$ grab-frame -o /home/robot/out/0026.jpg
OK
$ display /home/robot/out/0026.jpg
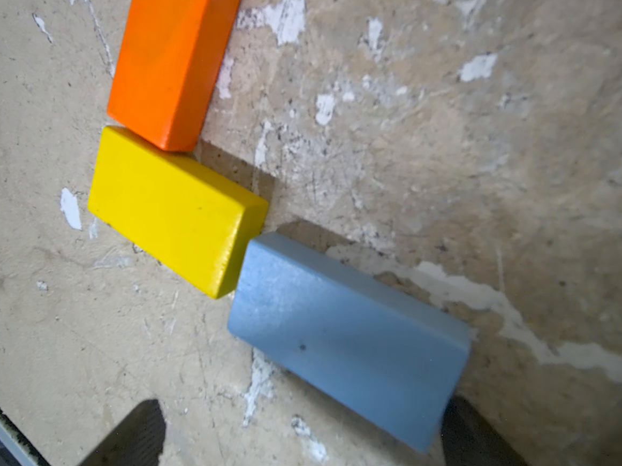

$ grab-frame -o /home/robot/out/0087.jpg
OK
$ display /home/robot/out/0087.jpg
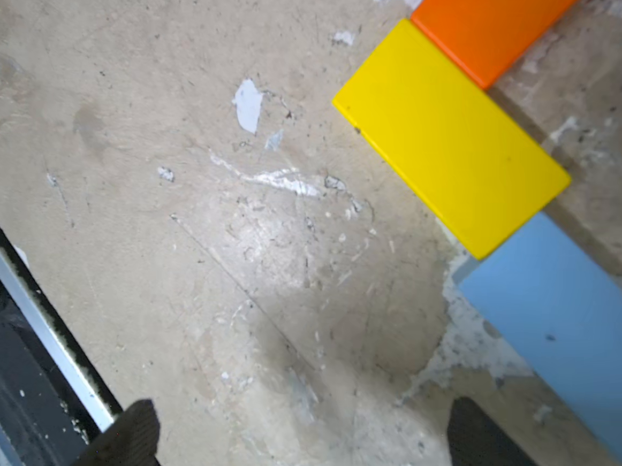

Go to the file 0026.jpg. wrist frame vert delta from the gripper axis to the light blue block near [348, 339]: up: 2.0 centimetres
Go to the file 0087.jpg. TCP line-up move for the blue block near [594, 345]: right: 7.4 centimetres; up: 1.9 centimetres
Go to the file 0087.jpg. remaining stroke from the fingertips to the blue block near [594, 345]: 0.6 centimetres
